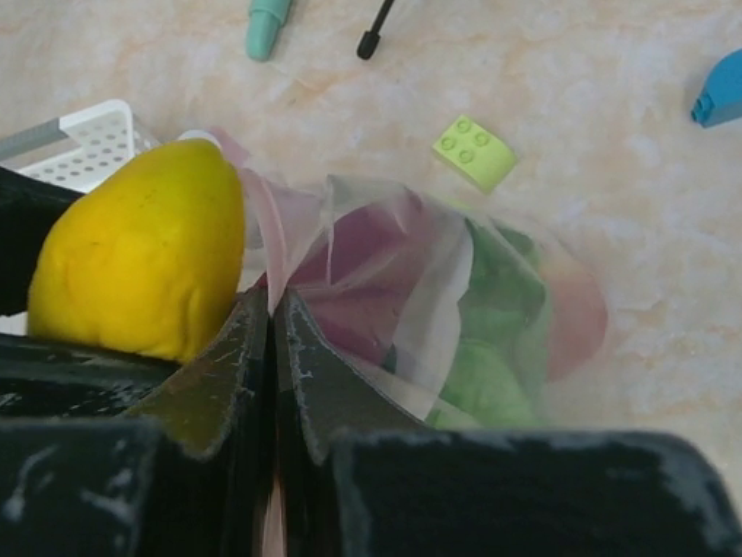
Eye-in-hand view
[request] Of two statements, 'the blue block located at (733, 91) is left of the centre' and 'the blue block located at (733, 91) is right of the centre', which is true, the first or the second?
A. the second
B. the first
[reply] A
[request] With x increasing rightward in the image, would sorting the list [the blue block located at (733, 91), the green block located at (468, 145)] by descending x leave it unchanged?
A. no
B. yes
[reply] B
